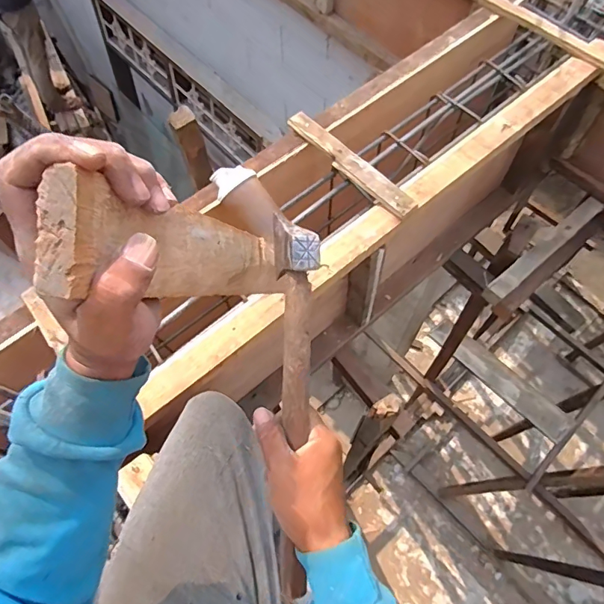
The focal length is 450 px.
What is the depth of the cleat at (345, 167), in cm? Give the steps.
Edges: (290, 117), (409, 212)
Real size ~ 29.9 cm
Apparent size = sqrt((409 - 290)**2 + (212 - 117)**2) = 152 px
Depth = focal length * real size / apparent size = 450 * 29.9 / 152 = 88.5 cm
